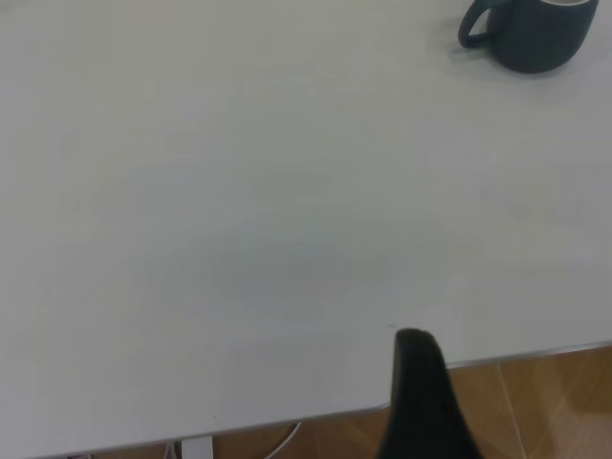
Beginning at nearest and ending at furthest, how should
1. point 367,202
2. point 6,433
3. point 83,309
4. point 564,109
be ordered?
point 6,433 → point 83,309 → point 367,202 → point 564,109

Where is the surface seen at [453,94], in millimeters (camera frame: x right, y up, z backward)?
(135, 137, -565)

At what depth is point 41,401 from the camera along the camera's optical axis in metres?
0.448

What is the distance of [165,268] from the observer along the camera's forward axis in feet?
1.614

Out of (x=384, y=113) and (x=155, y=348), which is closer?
(x=155, y=348)

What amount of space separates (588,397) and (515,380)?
14.8 centimetres

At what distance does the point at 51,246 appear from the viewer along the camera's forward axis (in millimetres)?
502

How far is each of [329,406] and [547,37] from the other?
14.59 inches

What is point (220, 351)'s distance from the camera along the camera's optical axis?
46.1 centimetres

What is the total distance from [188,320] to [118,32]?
0.323m

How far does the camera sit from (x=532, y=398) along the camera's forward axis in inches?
47.73

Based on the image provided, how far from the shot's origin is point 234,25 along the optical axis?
60.7 cm

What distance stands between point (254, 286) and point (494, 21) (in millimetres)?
331

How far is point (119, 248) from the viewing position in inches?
19.70

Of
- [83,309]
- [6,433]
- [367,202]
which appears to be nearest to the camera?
[6,433]

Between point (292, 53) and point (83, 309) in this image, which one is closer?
point (83, 309)

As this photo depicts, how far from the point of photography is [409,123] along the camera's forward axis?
21.68 inches

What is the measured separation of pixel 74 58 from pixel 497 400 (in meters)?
1.015

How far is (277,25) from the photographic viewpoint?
60.6 cm

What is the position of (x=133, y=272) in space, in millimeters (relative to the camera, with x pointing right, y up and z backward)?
(-149, -30, -491)

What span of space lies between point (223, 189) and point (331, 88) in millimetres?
149

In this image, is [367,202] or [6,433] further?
[367,202]

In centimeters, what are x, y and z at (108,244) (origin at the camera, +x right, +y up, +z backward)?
(-17.4, -0.7, -50.2)
